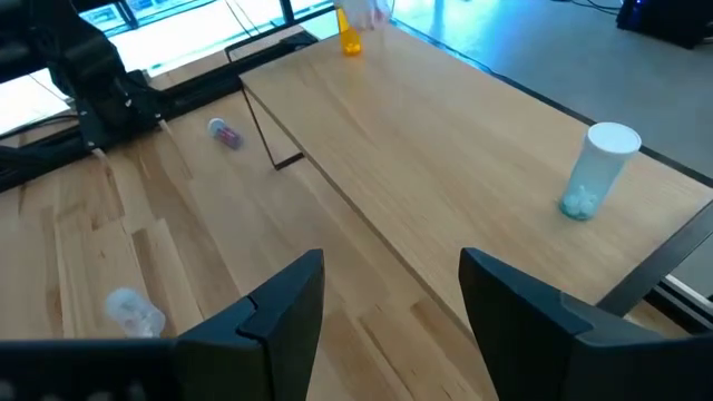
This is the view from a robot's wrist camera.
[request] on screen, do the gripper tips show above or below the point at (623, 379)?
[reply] Above
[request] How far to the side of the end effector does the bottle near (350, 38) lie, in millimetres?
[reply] 26 mm left
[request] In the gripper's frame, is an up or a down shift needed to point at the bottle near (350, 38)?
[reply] Up
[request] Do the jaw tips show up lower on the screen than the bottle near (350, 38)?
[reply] Yes
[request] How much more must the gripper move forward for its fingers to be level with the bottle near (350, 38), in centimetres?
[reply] Around 34.3 cm
